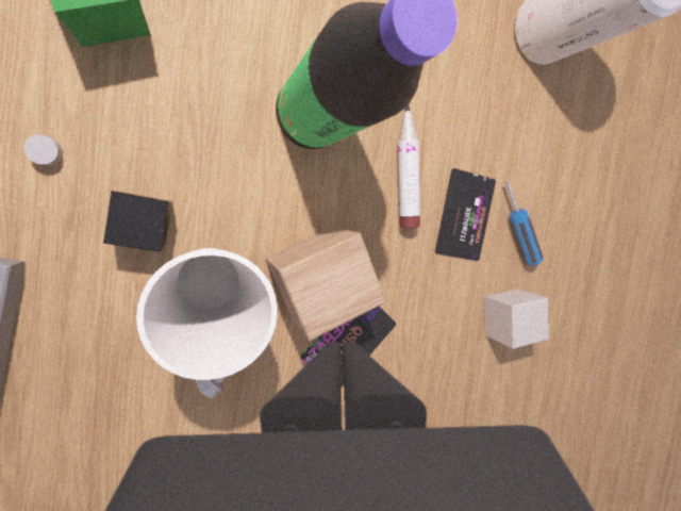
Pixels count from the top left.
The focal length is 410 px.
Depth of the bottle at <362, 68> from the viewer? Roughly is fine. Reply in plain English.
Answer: Its depth is about 196 mm.
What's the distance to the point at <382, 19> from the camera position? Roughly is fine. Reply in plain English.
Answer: The camera is 172 mm from the point at <382, 19>.
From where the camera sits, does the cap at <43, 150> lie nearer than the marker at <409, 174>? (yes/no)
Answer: yes
